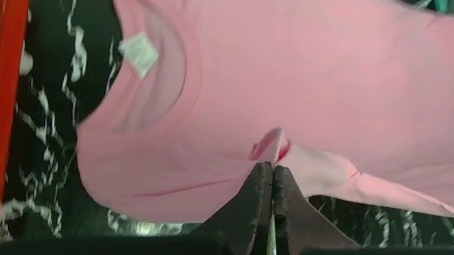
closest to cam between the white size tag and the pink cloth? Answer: white size tag
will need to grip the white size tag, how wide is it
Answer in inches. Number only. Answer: 1.2
